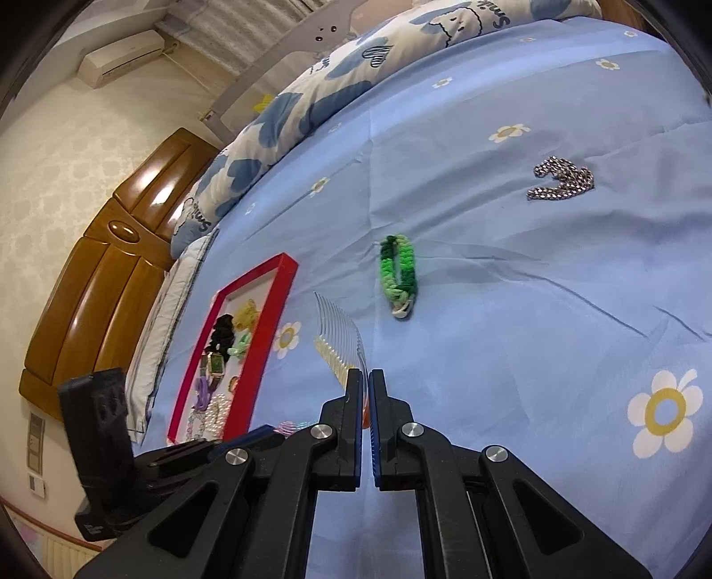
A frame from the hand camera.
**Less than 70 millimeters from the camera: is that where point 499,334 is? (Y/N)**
N.

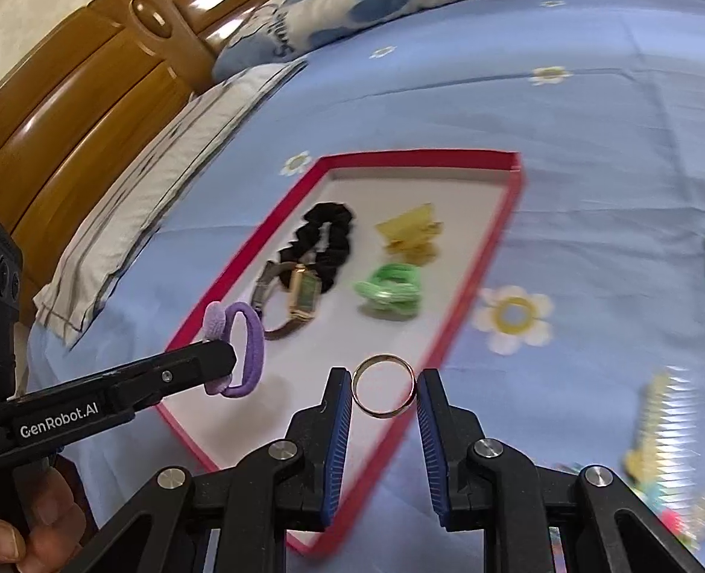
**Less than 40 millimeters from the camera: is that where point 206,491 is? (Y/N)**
N.

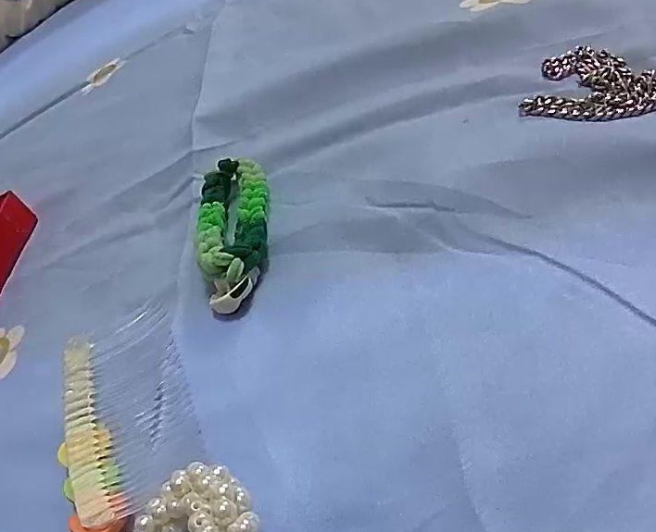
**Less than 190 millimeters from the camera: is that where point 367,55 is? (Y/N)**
N.

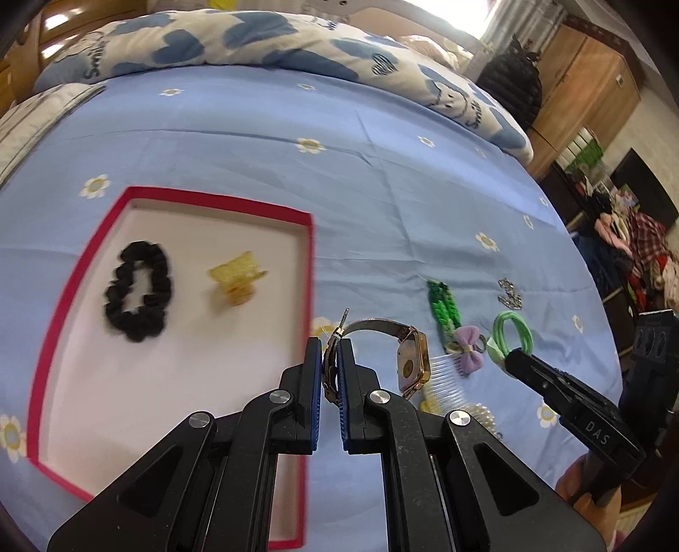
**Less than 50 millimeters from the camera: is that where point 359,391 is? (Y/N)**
N.

